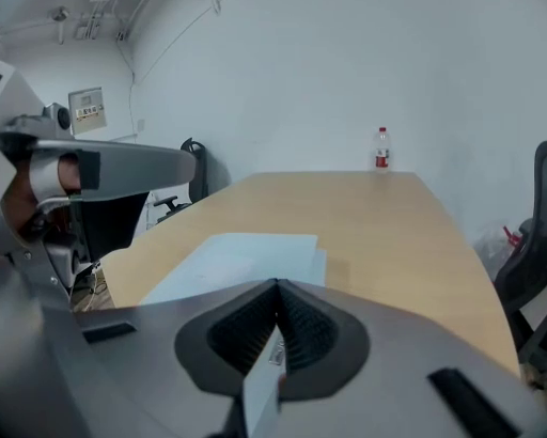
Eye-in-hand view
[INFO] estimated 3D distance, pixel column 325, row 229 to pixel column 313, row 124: 65 centimeters
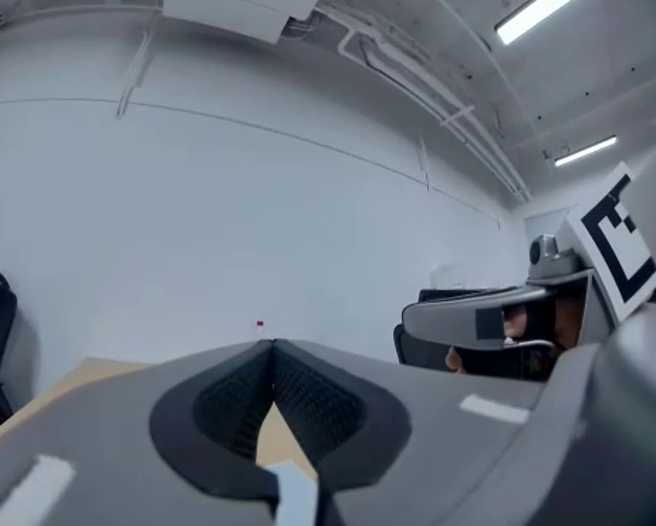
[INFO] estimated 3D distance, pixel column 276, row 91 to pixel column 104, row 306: 171 centimeters
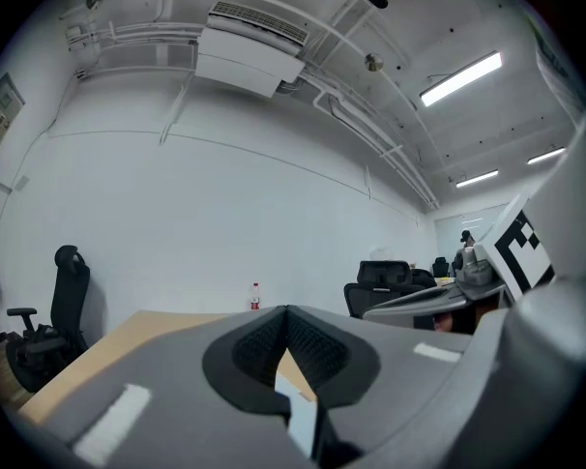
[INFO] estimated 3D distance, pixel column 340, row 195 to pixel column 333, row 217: 36 centimeters
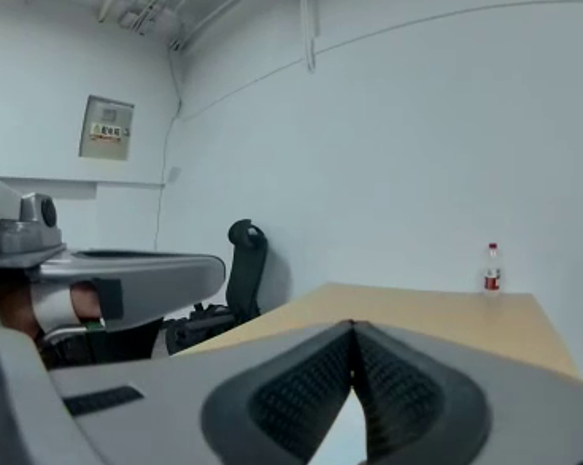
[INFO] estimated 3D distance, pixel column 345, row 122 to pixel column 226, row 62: 143 centimeters
